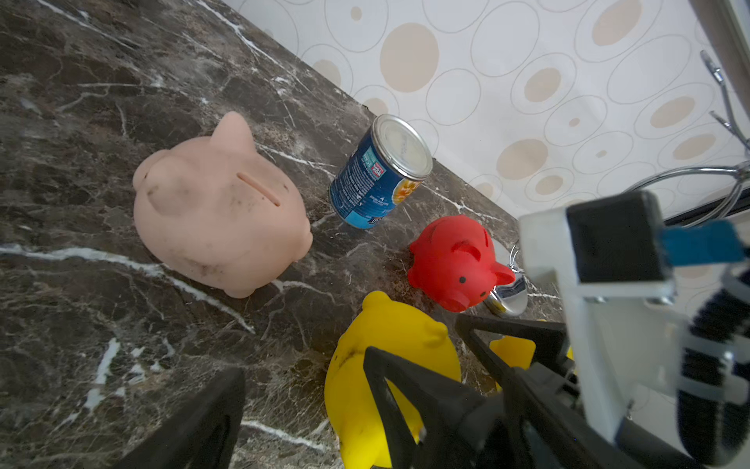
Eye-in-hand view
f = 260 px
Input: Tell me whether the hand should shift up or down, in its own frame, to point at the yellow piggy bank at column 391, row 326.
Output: Down
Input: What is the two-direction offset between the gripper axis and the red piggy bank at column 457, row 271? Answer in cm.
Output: Right by 9.8 centimeters / down by 8.3 centimeters
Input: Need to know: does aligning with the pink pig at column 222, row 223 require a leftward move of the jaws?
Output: Yes
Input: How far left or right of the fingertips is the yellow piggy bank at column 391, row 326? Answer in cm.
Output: Right by 1.5 centimeters
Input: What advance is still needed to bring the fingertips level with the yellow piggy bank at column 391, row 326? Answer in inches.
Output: 3.4 inches
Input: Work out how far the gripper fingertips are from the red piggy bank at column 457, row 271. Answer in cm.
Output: 22.7 centimeters
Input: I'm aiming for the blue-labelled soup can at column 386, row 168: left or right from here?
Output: Right
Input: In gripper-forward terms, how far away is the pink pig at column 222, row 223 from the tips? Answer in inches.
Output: 3.4 inches
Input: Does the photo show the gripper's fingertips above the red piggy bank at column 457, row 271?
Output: No
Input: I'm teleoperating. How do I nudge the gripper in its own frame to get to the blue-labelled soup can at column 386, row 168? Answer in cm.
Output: Right by 1.6 centimeters / up by 2.1 centimeters / forward by 21.2 centimeters
